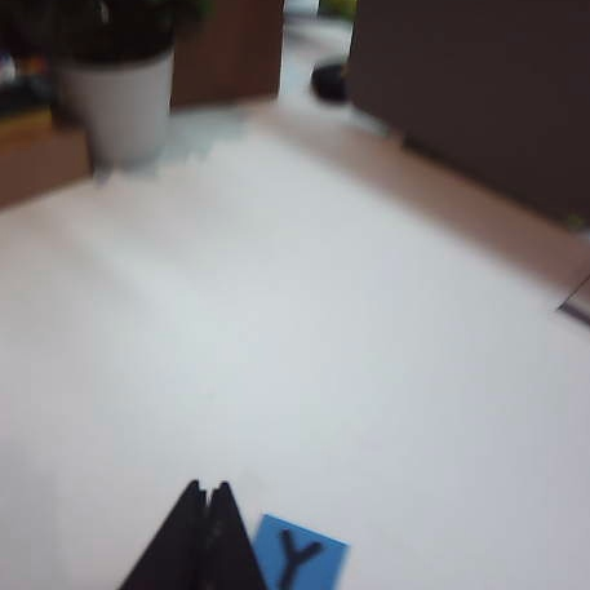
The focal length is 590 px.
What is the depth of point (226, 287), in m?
0.60
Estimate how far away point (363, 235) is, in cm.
67.5
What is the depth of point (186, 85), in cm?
85.9
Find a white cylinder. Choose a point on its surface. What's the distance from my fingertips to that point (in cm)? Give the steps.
Where the fingertips would meet: at (210, 506), depth ≈ 9.6 cm
White cylinder: at (119, 102), depth ≈ 67.4 cm
Ahead = object depth - fingertip depth = 67.4 - 9.6 = 57.8 cm
Right of the fingertips ≈ -15.9 cm
Down from the fingertips ≈ -23.8 cm
Distance = √(ahead² + right² + down²) = √(57.8² + (-15.9)² + (-23.8)²) = 64.5 cm
